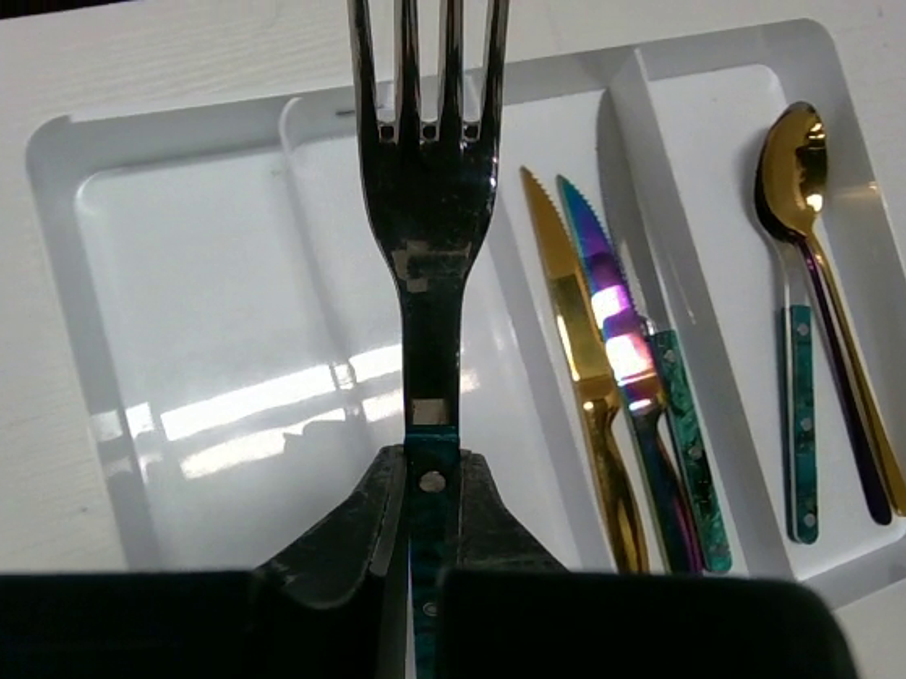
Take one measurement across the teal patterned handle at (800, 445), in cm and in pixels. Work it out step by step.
True size ≈ 11.4 cm
Edge pixels: (797, 305), (803, 541)
Size in pixels = √((803 - 797)² + (541 - 305)²) = 236 px
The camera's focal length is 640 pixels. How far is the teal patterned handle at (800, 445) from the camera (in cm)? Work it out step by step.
Depth = focal length × true size / size in pixels = 640 × 11.4 / 236 = 30.9 cm
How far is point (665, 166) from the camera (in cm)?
28.2
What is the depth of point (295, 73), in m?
0.280
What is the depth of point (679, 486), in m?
0.292
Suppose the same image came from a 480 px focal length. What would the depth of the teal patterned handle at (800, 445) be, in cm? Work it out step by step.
Depth = focal length × true size / size in pixels = 480 × 11.4 / 236 = 23.2 cm
